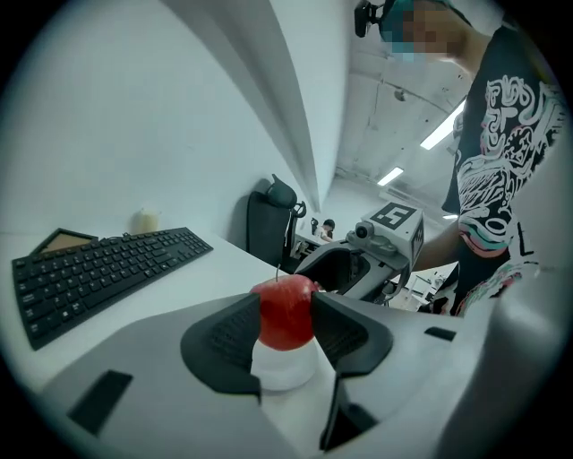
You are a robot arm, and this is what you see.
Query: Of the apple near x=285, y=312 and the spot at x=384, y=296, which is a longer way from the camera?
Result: spot at x=384, y=296
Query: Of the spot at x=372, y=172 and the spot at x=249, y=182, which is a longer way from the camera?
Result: spot at x=372, y=172
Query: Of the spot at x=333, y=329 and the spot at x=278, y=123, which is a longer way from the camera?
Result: spot at x=278, y=123
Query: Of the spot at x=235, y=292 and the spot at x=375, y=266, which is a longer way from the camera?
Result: spot at x=235, y=292
